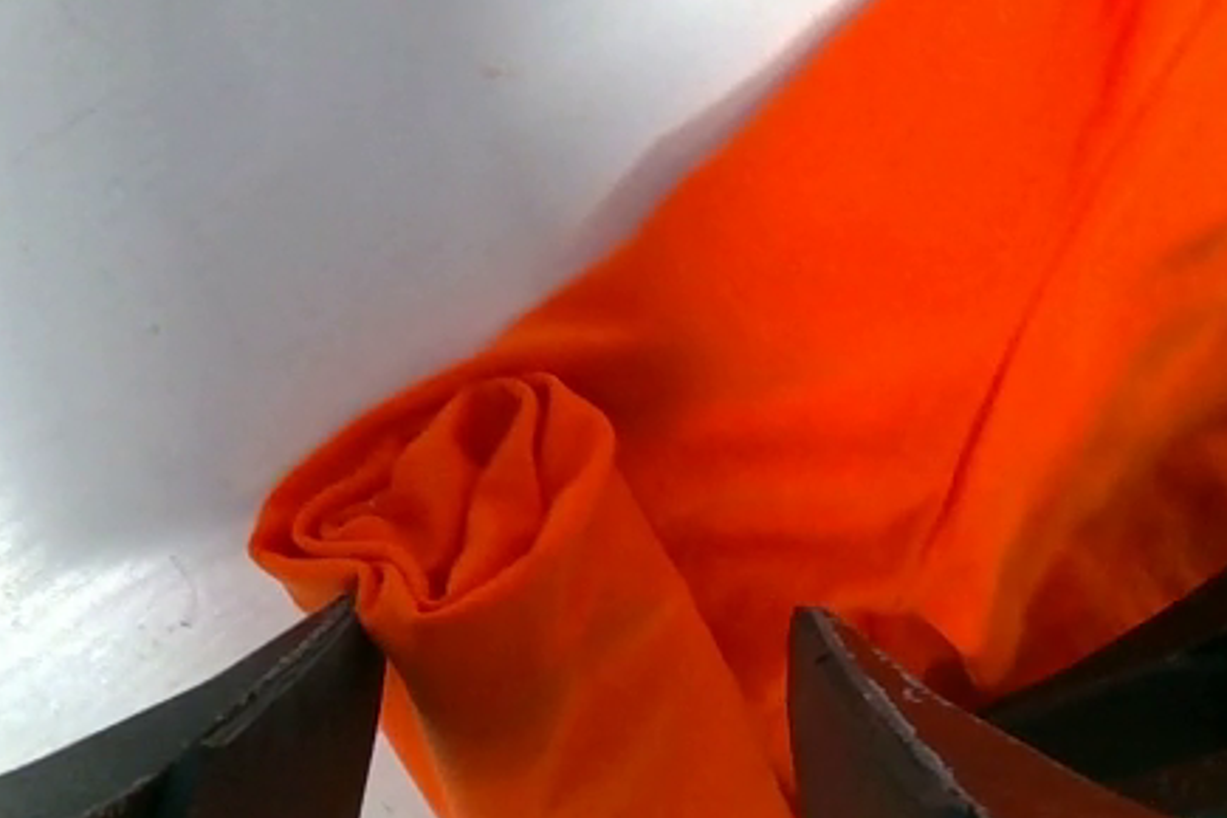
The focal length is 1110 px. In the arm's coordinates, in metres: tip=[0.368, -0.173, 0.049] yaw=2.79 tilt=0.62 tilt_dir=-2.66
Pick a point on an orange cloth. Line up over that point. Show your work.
Orange cloth: at (1149, 190)
Where the gripper would land: (566, 605)
Error right in the picture ≈ 0.123 m
Error up in the picture ≈ 0.045 m
Picture right, in the arm's axes = (cos(yaw), sin(yaw)) = (cos(2.79), sin(2.79)) = (-0.939, 0.344)
Picture up, in the arm's axes = (-sin(yaw), cos(yaw)) = (-0.344, -0.939)
Move = error right × picture right + error up × picture up = 0.123 × (-0.939, 0.344) + 0.045 × (-0.344, -0.939) = (-0.131, 0.000) m
New position = tip + move = (0.368, -0.173) + (-0.131, 0.000) = (0.237, -0.173) m
Distance to move = √((-0.131)² + 0.000²) = 0.131 m
Lined up to begin with (within 0.02 m)? 0.131 ≥ 0.02, so no
